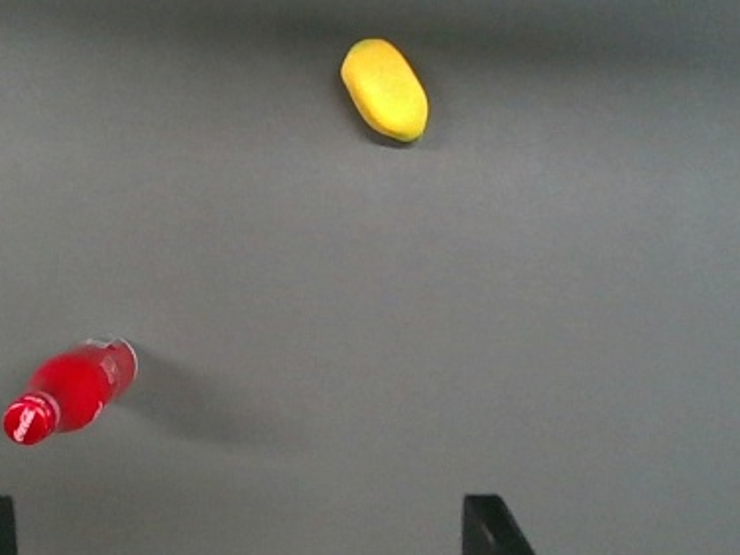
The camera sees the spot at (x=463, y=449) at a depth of 659 mm.
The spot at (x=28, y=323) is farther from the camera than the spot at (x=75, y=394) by 112 mm.
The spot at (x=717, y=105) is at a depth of 649 mm.
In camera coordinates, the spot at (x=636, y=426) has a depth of 672 mm.
